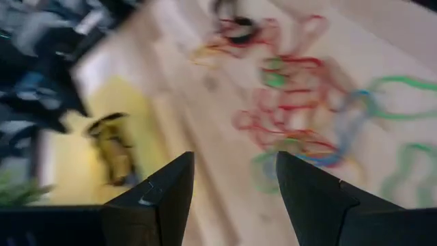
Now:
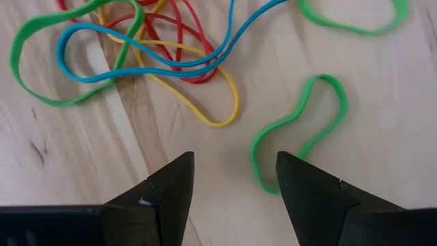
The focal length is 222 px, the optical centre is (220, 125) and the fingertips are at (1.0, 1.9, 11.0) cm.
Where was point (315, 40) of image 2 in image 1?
[396, 128]
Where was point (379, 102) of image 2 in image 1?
out of view
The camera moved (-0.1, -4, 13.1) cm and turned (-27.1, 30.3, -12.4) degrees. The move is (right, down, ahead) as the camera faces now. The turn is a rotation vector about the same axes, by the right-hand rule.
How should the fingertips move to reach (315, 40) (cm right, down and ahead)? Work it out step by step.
Match in image 1: (396, 128)
Lens distortion: small
Without the rotation = (396, 128) rotated by (27.1, -30.3, 12.4) degrees = (263, 48)
Parallax in x = 263 - 315 = -52 px
Pixels from centre = 263 - 220 = 43 px
Depth = (focal length * move right - pixels from centre * move ahead) / parallax = (222 * (-0.1) - 43 * 13.1) / (-52) = (-22.2 - 563.3) / (-52) = -585.5 / (-52) = 11.3 cm
Right of the camera = (x - centre x) * depth / focal length = (315 - 220) * 11.3 / 222 = 4.8 cm
Down from the camera = (y - centre y) * depth / focal length = (40 - 125) * 11.3 / 222 = -4.3 cm
From the fingertips = (right, down, depth) - fingertips = (4.8, -4.3, 11.3) - (1.0, 1.9, 11.0) = (3.8, -6.2, 0.3) cm
Between the fingers? no
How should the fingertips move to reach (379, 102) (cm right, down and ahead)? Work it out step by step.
Match in image 1: out of view, so can't triangulate
Depth by eye ≈ 12.5 cm
Right of the camera = (x - centre x) * depth / focal length = (379 - 220) * 12.5 / 222 = 9.0 cm
Down from the camera = (y - centre y) * depth / focal length = (102 - 125) * 12.5 / 222 = -1.3 cm
From the fingertips = (right, down, depth) - fingertips = (9.0, -1.3, 12.5) - (1.0, 1.9, 11.0) = (8.0, -3.2, 1.5) cm
Between the fingers? no
